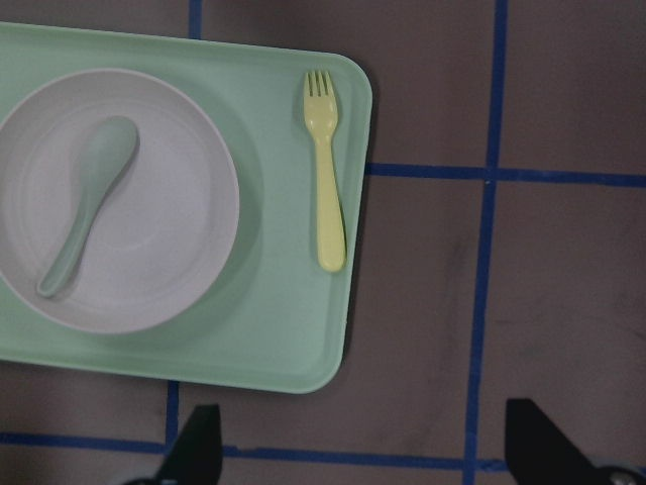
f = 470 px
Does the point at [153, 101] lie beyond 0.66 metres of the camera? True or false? False
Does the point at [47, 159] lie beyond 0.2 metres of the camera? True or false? True
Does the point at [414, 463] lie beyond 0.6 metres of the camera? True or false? False
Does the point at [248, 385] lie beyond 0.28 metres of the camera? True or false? True
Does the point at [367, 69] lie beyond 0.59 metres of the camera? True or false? False
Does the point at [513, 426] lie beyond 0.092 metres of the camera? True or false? True
